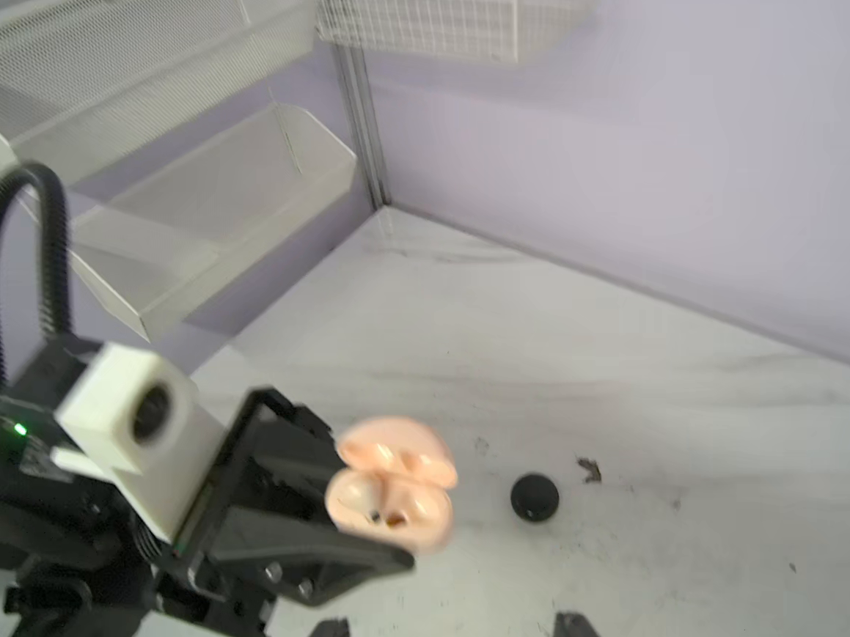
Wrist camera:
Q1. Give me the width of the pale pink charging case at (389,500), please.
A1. Approximately 0.040m

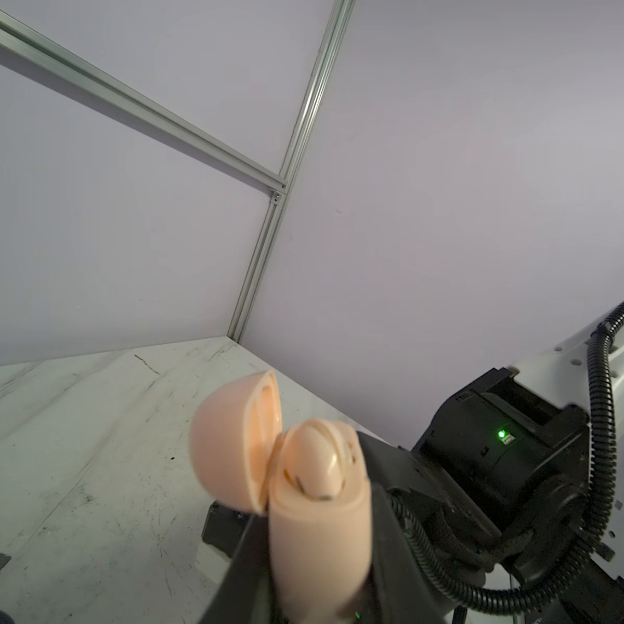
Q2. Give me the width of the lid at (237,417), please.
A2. Approximately 0.019m

